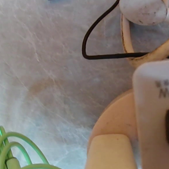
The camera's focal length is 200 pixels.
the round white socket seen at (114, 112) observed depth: 11.2 cm
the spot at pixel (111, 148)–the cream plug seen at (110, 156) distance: 0.8 cm
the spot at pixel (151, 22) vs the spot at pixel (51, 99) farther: the spot at pixel (51, 99)
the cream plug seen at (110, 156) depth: 8.4 cm
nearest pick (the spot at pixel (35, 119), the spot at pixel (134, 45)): the spot at pixel (134, 45)
